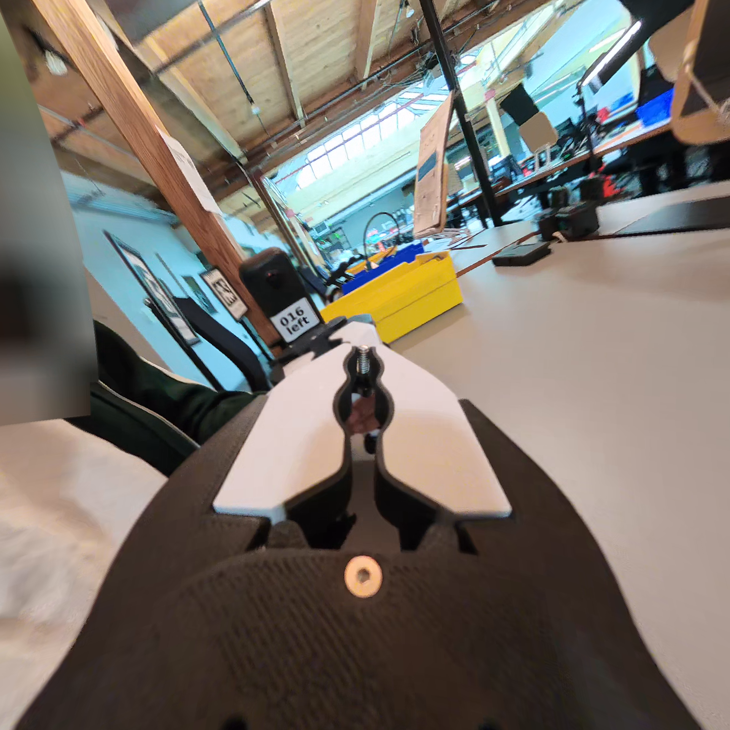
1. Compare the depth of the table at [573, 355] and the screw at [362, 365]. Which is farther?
The table.
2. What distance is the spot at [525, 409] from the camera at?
~10.5 inches.
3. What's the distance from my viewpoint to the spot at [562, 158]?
~85.5 inches.
